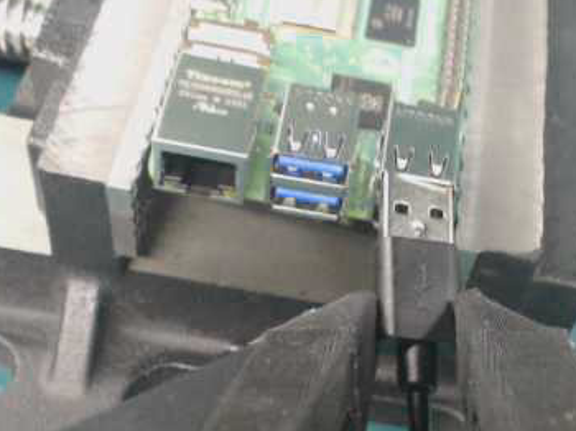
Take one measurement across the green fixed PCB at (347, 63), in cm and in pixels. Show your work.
True span ~ 6.0 cm
Edge pixels: (183, 48), (466, 74)
Apparent span = sqrt((466 - 183)**2 + (74 - 48)**2) = 284 px
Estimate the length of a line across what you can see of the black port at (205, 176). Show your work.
True span ~ 1.3 cm
Edge pixels: (164, 170), (235, 182)
Apparent span = sqrt((235 - 164)**2 + (182 - 170)**2) = 72 px
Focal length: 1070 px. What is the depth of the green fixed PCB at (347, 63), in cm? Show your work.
Depth = focal length * true span / apparent span = 1070 * 6.0 / 284 = 22.6 cm
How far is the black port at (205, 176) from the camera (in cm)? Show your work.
Depth = focal length * true span / apparent span = 1070 * 1.3 / 72 = 19.3 cm
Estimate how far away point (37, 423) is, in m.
0.217
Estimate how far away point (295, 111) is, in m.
0.198
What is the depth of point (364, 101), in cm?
22.1
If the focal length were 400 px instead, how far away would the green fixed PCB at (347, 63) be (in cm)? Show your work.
Depth = focal length * true span / apparent span = 400 * 6.0 / 284 = 8.5 cm
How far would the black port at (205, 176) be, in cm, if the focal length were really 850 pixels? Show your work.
Depth = focal length * true span / apparent span = 850 * 1.3 / 72 = 15.3 cm
